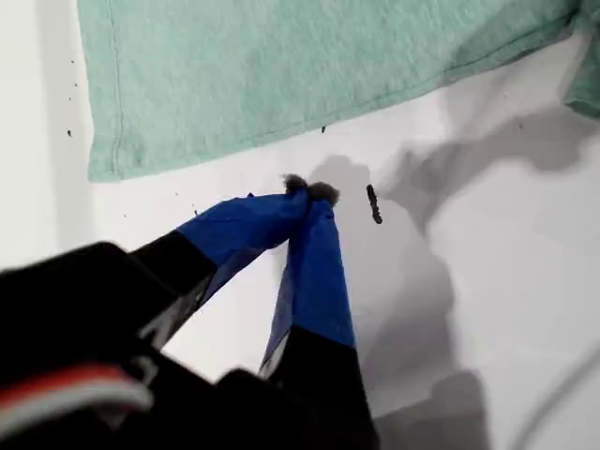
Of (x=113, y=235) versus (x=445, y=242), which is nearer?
(x=445, y=242)

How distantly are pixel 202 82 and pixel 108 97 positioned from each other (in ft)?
0.215

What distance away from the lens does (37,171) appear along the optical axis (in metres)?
0.291

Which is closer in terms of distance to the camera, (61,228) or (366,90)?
(366,90)

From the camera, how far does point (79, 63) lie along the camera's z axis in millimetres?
261

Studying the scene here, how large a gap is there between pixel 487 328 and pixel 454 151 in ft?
0.231

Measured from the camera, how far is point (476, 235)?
178 millimetres

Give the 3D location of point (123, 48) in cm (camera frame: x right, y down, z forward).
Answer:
(-9.2, -9.3, 24.4)

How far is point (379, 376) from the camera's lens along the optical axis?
0.673 ft

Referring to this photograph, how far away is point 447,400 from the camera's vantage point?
193 mm

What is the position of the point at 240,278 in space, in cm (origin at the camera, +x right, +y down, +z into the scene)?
(-2.9, 2.7, 23.3)

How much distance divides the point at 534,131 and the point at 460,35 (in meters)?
0.044

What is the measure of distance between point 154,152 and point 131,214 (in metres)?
0.039

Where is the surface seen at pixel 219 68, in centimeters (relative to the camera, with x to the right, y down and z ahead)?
(-3.7, -7.4, 21.9)

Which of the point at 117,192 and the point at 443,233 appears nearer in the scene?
the point at 443,233

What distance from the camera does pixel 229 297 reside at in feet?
0.781

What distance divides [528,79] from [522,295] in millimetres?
79

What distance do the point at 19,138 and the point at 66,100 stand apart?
0.169ft

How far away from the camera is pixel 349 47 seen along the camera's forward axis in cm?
18.9

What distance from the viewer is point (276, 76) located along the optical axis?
0.206m

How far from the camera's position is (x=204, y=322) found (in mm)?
248
